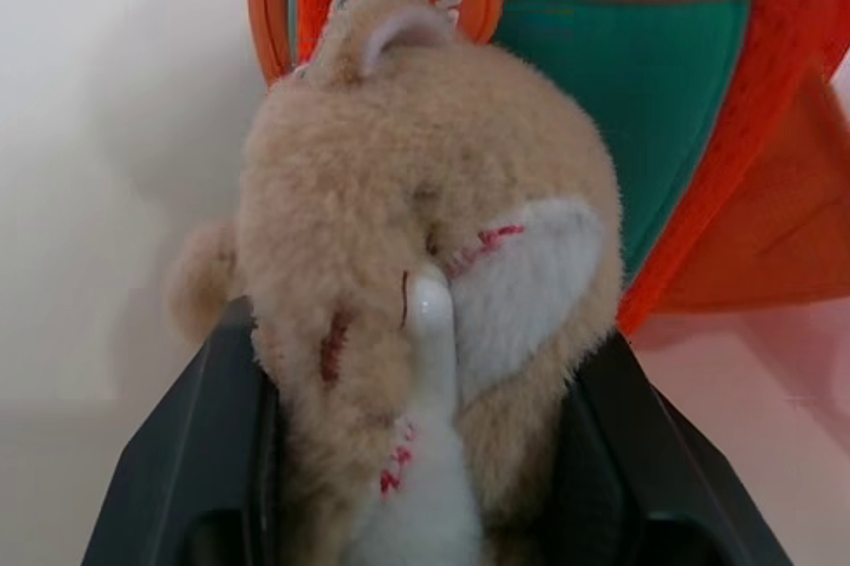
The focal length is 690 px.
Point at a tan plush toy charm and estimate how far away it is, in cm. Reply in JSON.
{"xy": [418, 247], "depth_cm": 6.8}
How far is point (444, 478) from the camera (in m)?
0.067
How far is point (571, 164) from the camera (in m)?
0.073
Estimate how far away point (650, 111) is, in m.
0.088
